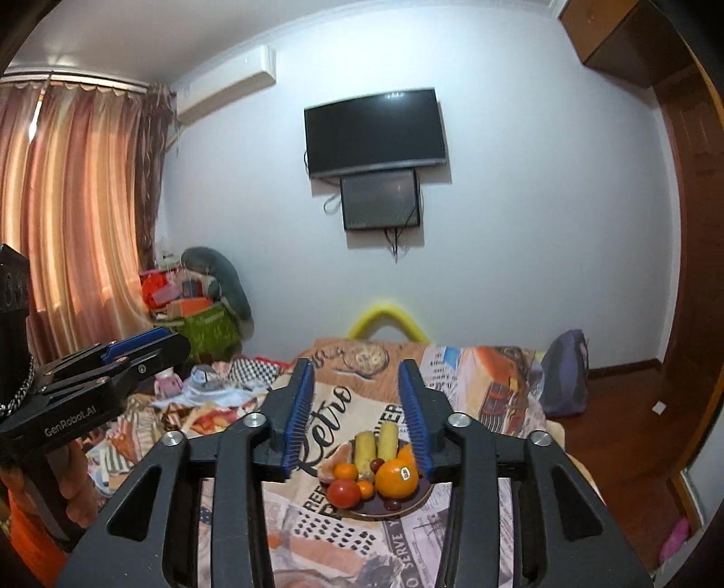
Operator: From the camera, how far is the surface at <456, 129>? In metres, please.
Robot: 1.201 metres
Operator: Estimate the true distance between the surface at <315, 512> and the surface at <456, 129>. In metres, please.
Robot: 1.615 metres
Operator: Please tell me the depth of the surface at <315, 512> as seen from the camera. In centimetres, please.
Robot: 34.5 centimetres
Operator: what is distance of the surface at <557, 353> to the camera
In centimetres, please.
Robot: 119.6 centimetres
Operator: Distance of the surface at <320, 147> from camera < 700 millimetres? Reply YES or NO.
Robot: NO
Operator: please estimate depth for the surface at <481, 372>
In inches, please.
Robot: 25.1 inches
